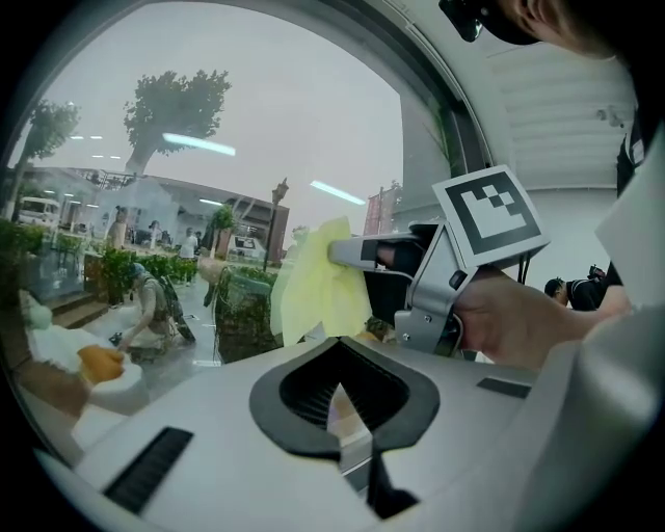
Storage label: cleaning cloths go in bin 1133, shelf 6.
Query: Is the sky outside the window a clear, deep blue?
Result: No, it's pale grey.
Query: Find the depth of the cloth near [317, 287]. (Unit: cm)
Result: 18.3 centimetres.
Query: Tell me the distance from the viewpoint to the spot at [353, 265]. (Unit: cm)
Result: 15.7 centimetres.
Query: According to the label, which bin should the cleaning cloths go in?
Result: The cleaning cloths should go in bin 1133.
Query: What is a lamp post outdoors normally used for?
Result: Lighting an area at night
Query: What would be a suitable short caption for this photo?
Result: Wiping a window with a yellow cloth
